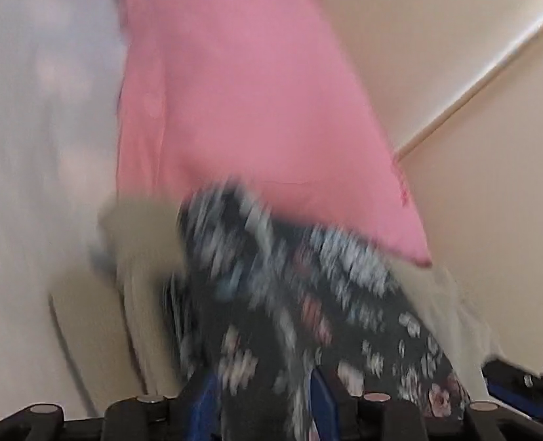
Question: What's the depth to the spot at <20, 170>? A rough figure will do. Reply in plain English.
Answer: The camera depth at the spot at <20, 170> is 0.31 meters.

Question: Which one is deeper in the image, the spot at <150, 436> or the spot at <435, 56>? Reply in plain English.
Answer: From the camera's viewpoint, the farther of the spot at <435, 56> and the spot at <150, 436> is the spot at <435, 56>.

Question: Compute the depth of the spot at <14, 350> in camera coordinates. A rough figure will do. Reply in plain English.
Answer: The distance from the camera to the spot at <14, 350> comes out to 0.22 meters.

